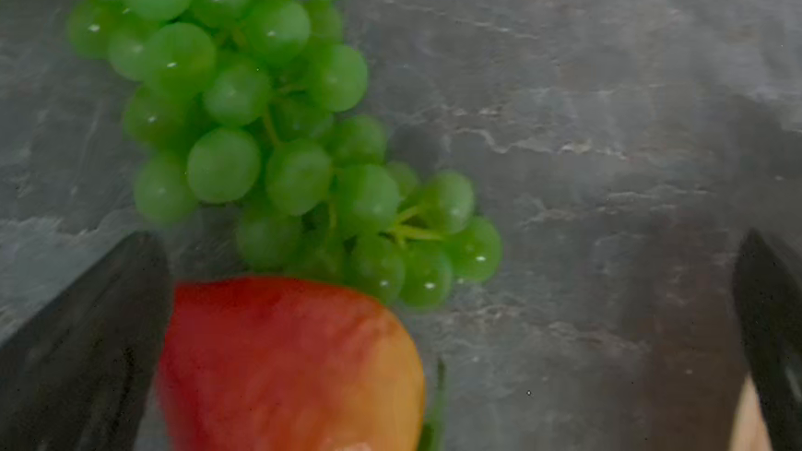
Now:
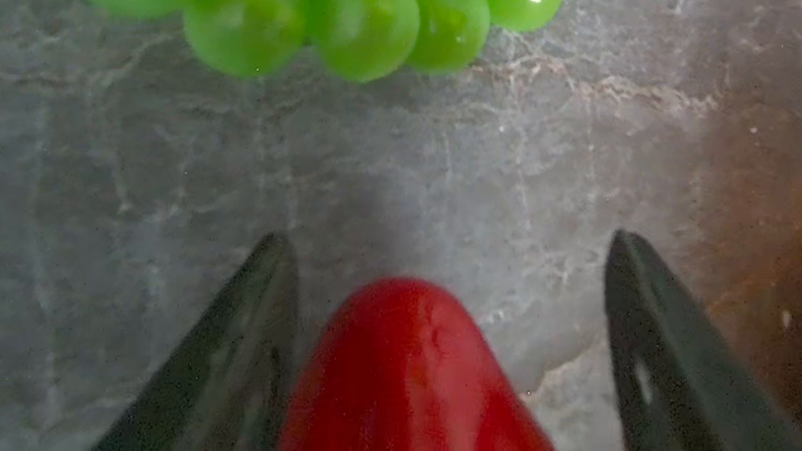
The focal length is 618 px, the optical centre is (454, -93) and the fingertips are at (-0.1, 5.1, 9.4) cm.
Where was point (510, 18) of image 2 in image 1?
[466, 273]
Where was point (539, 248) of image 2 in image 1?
out of view
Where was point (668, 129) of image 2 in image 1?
[609, 367]
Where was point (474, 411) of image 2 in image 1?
out of view
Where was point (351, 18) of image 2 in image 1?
[366, 270]
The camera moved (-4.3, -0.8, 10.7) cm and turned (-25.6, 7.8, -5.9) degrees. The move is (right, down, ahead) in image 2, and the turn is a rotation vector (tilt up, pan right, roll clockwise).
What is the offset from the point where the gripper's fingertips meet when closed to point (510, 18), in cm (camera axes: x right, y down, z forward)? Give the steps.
In image 1: (466, 273)
Lens distortion: small
With the camera's turn undone = (466, 273) rotated by (25.6, -7.8, 5.9) degrees = (365, -41)
Shift in x = 365 − 510 = -145 px
Pixels from centre = 365 − 454 = -89 px
Depth = (focal length × move right − pixels from centre × move ahead) / shift = (618 × (-4.3) − (-89) × 10.7) / (-145) = (-2657.4 − (-952.3)) / (-145) = -1705.1 / (-145) = 11.8 cm
Right of the camera = (x − centre x) × depth / focal length = (510 − 454) × 11.8 / 618 = 1.1 cm
Down from the camera = (y − centre y) × depth / focal length = (18 − (-93)) × 11.8 / 618 = 2.1 cm
From the fingertips = (right, down, depth) − fingertips = (1.1, 2.1, 11.8) − (-0.1, 5.1, 9.4) = (1.2, -3.0, 2.4) cm
Would closing now pinch that exact spot? no
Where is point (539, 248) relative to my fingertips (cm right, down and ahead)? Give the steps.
In image 1: out of view, so can't triangulate
Depth by eye ≈ 13.3 cm
Right of the camera ≈ 1.8 cm
Down from the camera ≈ 6.9 cm
From the fingertips = (right, down, depth) − fingertips = (1.8, 6.9, 13.3) − (-0.1, 5.1, 9.4) = (1.9, 1.8, 3.9) cm
Would closing now pinch that exact spot? no
